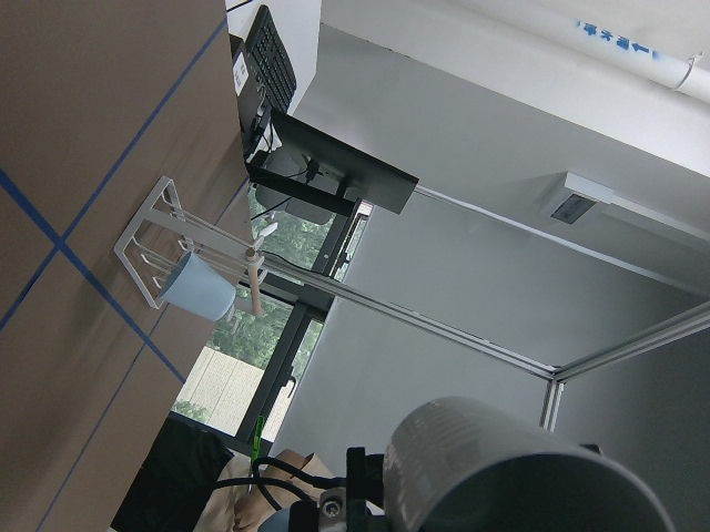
[request] Tell me the distance from the viewpoint to point 288,88.
[reply] ~143 cm
[request] Tell me the distance from the viewpoint to point 185,279.
[reply] ~68 cm
[request] Tell me the distance from the viewpoint to point 127,151.
[reply] ~62 cm
[request] Tell me the distance from the viewpoint to point 687,187.
[reply] ~234 cm
[request] Tell me the distance from the viewpoint to point 463,84.
[reply] ~229 cm
[request] Tell me the distance from the viewpoint to point 671,160.
[reply] ~224 cm
